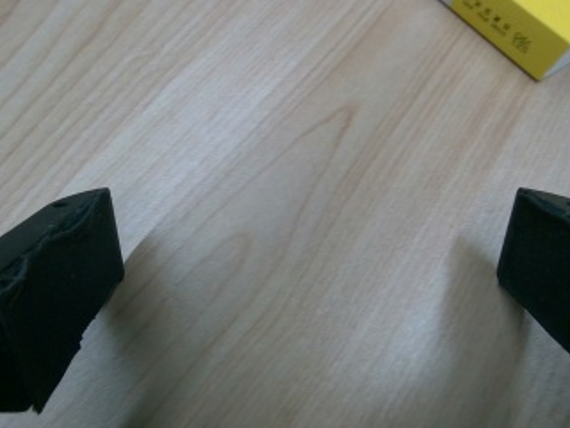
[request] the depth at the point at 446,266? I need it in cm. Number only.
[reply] 9.7
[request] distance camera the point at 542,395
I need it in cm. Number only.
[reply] 8.5
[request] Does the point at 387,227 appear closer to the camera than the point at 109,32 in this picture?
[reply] Yes
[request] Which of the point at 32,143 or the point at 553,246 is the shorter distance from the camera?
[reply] point at 553,246
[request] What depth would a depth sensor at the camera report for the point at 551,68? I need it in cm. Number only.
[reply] 11.3
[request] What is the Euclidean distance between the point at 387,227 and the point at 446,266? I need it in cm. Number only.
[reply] 1.7
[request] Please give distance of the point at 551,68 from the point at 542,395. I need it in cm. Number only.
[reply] 9.0
